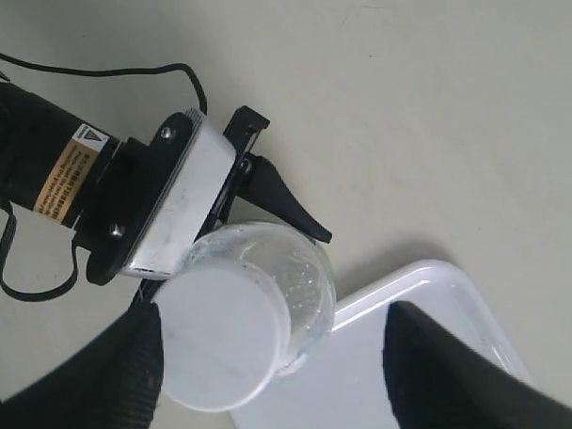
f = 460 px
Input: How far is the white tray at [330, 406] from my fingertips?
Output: Approximately 24.4 centimetres.
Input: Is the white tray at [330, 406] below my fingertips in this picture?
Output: Yes.
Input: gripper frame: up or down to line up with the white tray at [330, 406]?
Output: Down.
